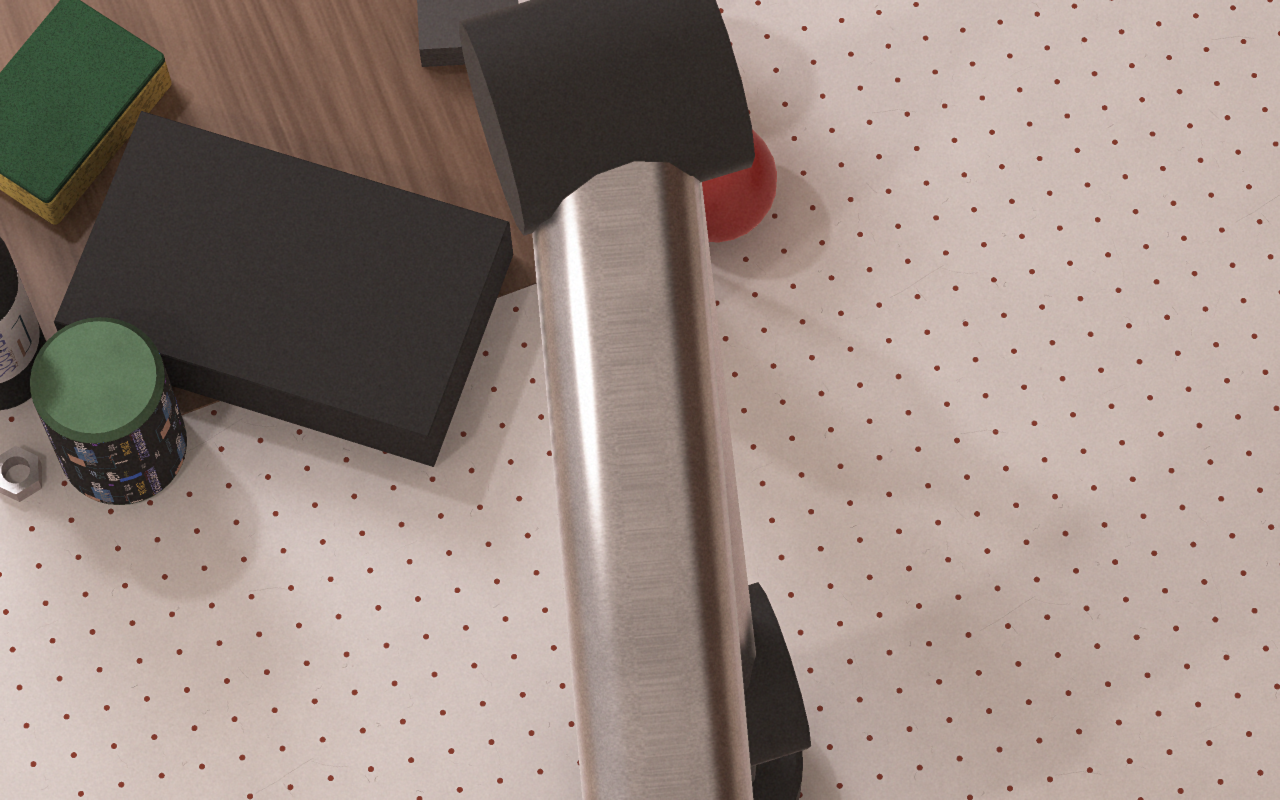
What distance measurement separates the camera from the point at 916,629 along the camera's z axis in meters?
2.275

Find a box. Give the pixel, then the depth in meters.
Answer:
(293, 285), 2.300 meters

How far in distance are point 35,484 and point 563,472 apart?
0.726 meters

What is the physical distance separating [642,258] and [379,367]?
2.198ft

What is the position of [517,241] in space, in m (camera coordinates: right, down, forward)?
(-0.071, -0.092, 2.362)

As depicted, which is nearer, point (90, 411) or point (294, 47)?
point (90, 411)

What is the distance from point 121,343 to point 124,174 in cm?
14.3

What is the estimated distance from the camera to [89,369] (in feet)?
7.281

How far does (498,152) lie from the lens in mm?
1658

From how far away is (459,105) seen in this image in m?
2.394

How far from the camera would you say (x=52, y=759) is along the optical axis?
2257mm

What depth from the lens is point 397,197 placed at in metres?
2.319

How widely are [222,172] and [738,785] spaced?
78.5 cm

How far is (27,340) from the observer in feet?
7.469

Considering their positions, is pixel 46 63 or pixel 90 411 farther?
pixel 46 63

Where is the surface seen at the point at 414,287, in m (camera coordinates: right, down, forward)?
(-0.128, -0.064, 2.299)

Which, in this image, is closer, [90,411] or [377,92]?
[90,411]

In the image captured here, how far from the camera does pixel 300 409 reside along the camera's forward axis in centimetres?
229.5
